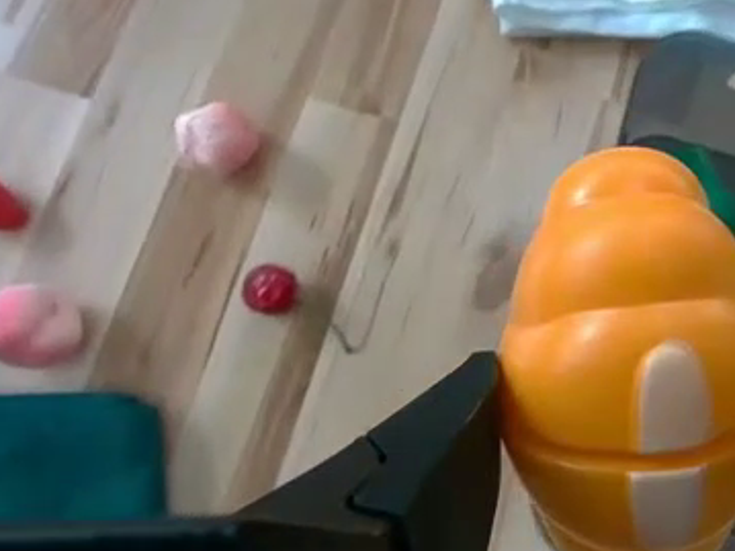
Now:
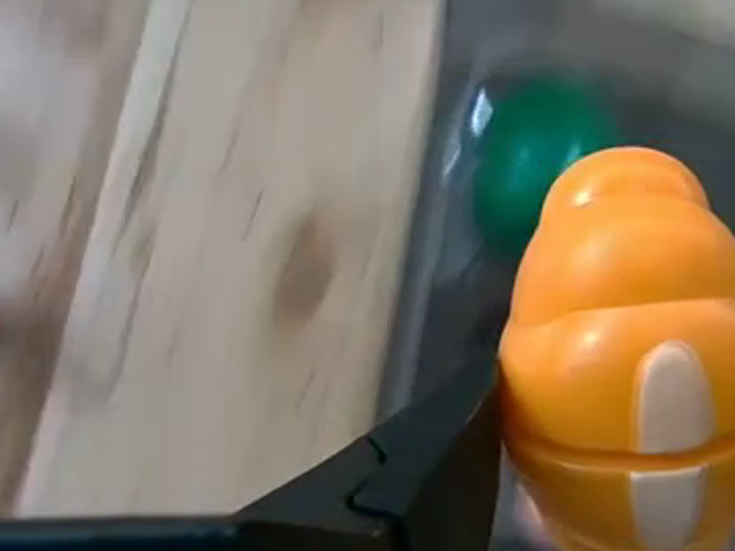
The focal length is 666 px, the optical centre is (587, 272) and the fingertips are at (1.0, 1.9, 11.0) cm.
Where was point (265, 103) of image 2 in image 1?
[480, 156]
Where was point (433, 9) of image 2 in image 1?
[601, 99]
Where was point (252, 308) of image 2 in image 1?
[460, 297]
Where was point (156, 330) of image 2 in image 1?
[395, 310]
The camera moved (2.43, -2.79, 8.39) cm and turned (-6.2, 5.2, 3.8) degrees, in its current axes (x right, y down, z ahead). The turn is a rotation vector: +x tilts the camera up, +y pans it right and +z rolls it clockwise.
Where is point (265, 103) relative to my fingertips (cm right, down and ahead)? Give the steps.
In image 1: (480, 156)
Lens distortion: small
Corrected for the turn = (480, 156) rotated by (6.2, -5.2, -3.8) degrees = (403, 87)
Disparity in x = 403 - 265 = 138 px
Pixels from centre = 403 - 587 = -184 px
Depth = (focal length * move right - pixels from centre * move ahead) / disparity = (666 * 2.43 - (-184) * 8.39) / 138 = (1618.38 - (-1543.76)) / 138 = 3162.14 / 138 = 22.9 cm
Right of the camera: about -11.2 cm
Down from the camera: about -5.9 cm
Offset = (right, down, depth) - fingertips = (-11.2, -5.9, 22.9) - (1.0, 1.9, 11.0) = (-12.2, -7.8, 11.9) cm
If I closed now, would that point be between the fingertips? no
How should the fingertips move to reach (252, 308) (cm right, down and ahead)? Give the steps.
In image 1: (460, 297)
Lens distortion: small
Corrected for the turn = (460, 297) rotated by (6.2, -5.2, -3.8) degrees = (395, 235)
Disparity in x = 395 - 252 = 143 px
Pixels from centre = 395 - 587 = -192 px
Depth = (focal length * move right - pixels from centre * move ahead) / disparity = (666 * 2.43 - (-192) * 8.39) / 143 = (1618.38 - (-1610.88)) / 143 = 3229.26 / 143 = 22.6 cm
Right of the camera = (x - centre x) * depth / focal length = (252 - 587) * 22.6 / 666 = -11.4 cm
Down from the camera = (y - centre y) * depth / focal length = (308 - 272) * 22.6 / 666 = 1.2 cm
Offset = (right, down, depth) - fingertips = (-11.4, 1.2, 22.6) - (1.0, 1.9, 11.0) = (-12.4, -0.7, 11.6) cm
If I closed now, would that point be between the fingertips? no
